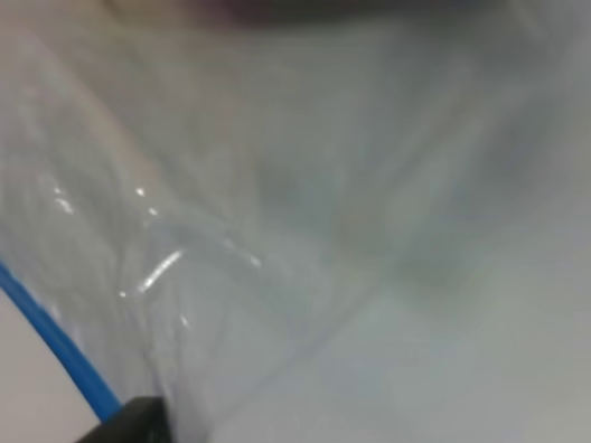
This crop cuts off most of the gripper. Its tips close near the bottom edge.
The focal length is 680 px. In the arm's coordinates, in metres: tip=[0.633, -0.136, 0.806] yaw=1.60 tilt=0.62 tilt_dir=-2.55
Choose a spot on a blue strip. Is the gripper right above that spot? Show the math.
Blue strip: pixel (56, 337)
Where the gripper would land: (452, 408)
Offset right in the picture: about -0.137 m
Offset up in the picture: about 0.020 m
Picture right, in the arm's axes = (cos(yaw), sin(yaw)) = (cos(1.60), sin(1.60)) = (-0.029, 1.000)
Picture up, in the arm's axes = (-sin(yaw), cos(yaw)) = (-1.000, -0.029)
Move = offset right * picture right + offset up * picture up = -0.137 * (-0.029, 1.000) + 0.020 * (-1.000, -0.029) = (-0.016, -0.138) m
Goal = tip + move = (0.633, -0.136) + (-0.016, -0.138) = (0.617, -0.274) m
Length of the move = sqrt((-0.016)^2 + (-0.138)^2) = 0.139 m
Lined up (within 0.02 m)? 0.139 >= 0.02, so no
